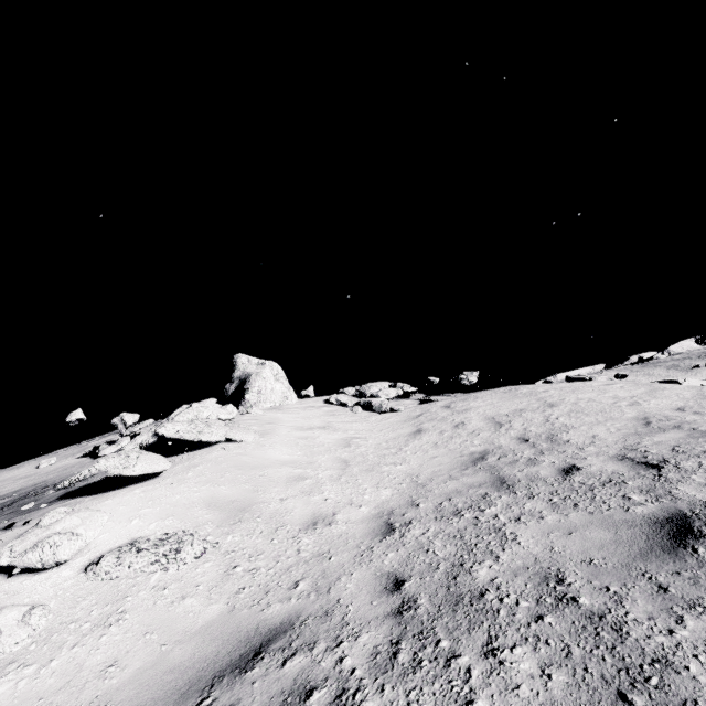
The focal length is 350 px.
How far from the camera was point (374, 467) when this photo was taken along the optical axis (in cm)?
748

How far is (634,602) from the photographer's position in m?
2.55

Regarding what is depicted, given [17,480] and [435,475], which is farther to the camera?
[17,480]

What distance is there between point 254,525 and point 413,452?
449 cm

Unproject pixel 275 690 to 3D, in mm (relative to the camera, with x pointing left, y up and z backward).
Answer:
(540, -2342, -2453)

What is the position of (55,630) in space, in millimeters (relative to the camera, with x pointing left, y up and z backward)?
(2814, -2626, -3342)

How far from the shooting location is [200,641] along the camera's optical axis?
3184 mm

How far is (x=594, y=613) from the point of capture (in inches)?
99.6

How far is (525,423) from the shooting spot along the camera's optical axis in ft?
30.5

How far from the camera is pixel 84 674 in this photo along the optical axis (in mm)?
2891

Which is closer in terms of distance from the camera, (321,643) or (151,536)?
(321,643)

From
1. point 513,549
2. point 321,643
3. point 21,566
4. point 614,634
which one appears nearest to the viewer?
point 614,634

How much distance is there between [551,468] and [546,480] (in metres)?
0.69

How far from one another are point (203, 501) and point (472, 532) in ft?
13.2

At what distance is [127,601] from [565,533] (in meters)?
4.62

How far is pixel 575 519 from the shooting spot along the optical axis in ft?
13.3

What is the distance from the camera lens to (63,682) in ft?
9.32

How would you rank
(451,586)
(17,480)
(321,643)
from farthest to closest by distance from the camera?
(17,480), (451,586), (321,643)

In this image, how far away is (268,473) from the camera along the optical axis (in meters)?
6.65

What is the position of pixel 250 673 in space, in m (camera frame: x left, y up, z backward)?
(0.77, -2.42, -2.66)

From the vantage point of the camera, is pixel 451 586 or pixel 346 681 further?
pixel 451 586

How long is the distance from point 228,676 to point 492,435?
754 centimetres

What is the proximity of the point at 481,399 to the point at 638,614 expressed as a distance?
34.3 ft
